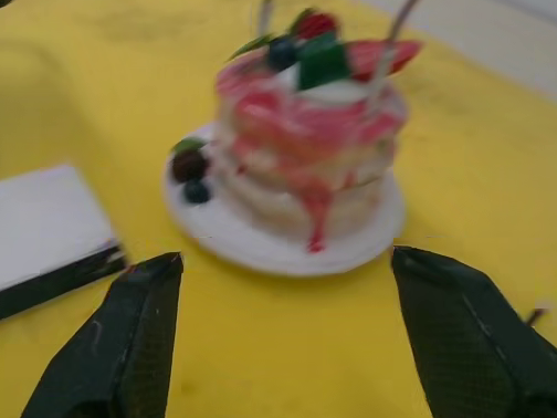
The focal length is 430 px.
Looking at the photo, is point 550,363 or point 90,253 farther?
point 90,253

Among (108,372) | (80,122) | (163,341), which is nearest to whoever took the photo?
(108,372)

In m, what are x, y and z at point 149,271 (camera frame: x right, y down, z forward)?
(-0.026, 0.013, 0.085)

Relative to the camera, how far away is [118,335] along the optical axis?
0.065 metres

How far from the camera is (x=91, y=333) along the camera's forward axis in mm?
66

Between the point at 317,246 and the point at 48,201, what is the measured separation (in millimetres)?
126

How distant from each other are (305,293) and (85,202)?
110 millimetres

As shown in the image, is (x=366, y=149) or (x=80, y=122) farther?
(x=80, y=122)

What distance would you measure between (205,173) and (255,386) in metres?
0.101

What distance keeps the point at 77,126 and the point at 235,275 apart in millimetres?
139

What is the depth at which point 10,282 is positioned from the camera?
6.25 inches

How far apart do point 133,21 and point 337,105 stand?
0.913 feet

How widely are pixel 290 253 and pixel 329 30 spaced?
93 mm

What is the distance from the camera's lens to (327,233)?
0.188 m

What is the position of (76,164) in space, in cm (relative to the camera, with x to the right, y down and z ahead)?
(-10.8, -2.4, 22.2)

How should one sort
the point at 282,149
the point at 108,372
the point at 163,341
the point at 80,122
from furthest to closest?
the point at 80,122 > the point at 282,149 > the point at 163,341 > the point at 108,372

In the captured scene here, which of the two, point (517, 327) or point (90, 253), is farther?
point (90, 253)

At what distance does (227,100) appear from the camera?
17.7 centimetres

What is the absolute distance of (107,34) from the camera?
33.8 centimetres

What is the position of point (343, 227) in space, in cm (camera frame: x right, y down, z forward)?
(2.8, 0.8, 18.9)

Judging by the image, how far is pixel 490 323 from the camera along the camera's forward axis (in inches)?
2.72

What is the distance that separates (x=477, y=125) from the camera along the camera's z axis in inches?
12.07

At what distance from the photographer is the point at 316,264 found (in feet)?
0.603
